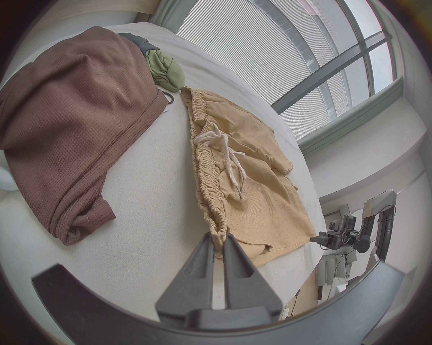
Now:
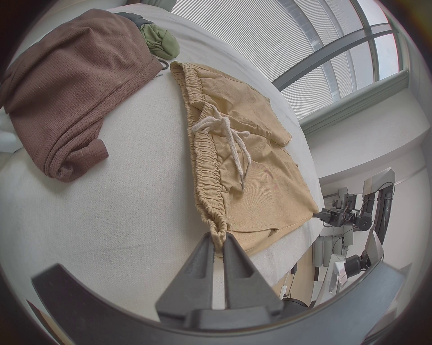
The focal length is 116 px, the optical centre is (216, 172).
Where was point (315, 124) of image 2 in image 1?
[313, 144]
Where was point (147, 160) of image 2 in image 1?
[155, 216]
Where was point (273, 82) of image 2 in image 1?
[271, 105]
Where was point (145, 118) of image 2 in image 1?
[150, 169]
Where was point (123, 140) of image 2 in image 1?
[129, 195]
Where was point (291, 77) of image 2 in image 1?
[289, 100]
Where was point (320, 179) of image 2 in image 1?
[320, 198]
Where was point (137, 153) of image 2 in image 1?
[145, 210]
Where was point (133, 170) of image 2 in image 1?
[141, 228]
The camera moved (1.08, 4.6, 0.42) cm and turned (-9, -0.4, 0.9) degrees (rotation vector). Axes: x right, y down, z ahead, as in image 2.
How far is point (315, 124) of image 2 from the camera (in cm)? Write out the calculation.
Same point in image 1: (313, 144)
Lens distortion: too large to triangulate
Estimated depth ≈ 139.7 cm
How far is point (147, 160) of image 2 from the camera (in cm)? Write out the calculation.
Same point in image 1: (155, 216)
Lens distortion: too large to triangulate
Estimated depth ≈ 12.0 cm
